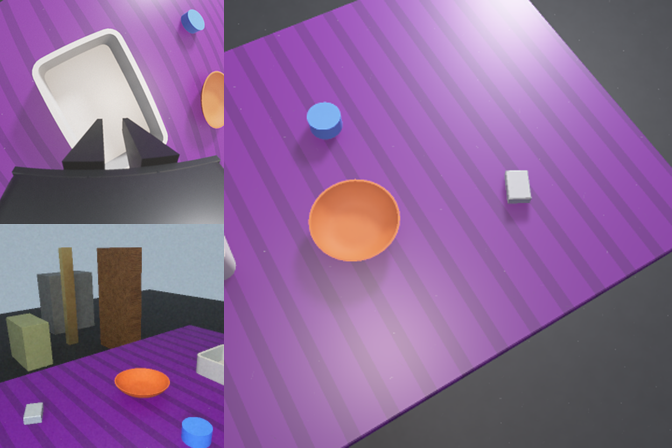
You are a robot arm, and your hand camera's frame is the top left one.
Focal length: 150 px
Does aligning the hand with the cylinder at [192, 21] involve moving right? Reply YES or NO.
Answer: YES.
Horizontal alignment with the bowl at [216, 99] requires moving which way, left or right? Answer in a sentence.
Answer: With respect to the fingers, the bowl at [216, 99] is located on the right.
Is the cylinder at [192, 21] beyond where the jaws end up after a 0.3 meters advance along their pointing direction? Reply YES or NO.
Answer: NO.
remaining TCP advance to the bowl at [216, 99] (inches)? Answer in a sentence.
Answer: The forward distance from the fingertips along the gripper's axis to the bowl at [216, 99] is 6.3 inches.
